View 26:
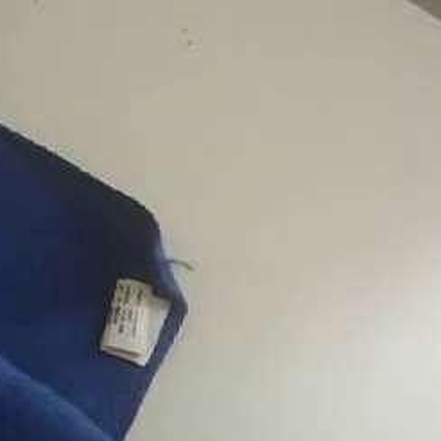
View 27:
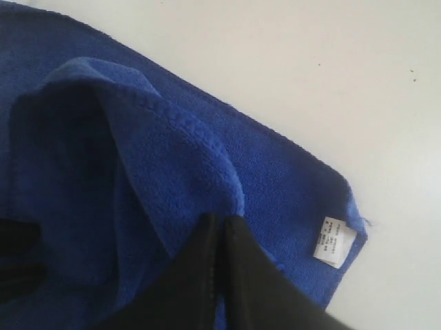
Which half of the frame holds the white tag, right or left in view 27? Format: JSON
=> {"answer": "right"}
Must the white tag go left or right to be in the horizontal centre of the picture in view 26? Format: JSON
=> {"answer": "right"}
